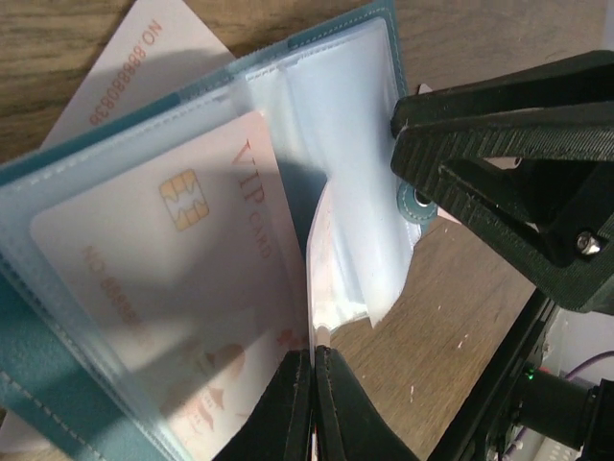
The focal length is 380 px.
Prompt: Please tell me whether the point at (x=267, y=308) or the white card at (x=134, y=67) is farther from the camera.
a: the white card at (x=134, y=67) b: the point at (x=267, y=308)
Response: b

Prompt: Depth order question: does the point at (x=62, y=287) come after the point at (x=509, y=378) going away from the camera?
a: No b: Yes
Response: a

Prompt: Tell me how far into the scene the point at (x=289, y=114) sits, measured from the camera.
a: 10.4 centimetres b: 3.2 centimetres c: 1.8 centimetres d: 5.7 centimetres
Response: a

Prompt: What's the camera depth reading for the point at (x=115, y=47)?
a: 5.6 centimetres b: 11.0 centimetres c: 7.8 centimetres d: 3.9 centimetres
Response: c

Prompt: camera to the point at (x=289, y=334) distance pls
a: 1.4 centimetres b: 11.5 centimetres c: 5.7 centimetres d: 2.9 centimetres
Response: b

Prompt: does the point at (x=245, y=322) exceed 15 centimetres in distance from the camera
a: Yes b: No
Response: b

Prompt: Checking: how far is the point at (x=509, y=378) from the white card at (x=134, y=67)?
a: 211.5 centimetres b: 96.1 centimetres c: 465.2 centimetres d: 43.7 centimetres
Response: d

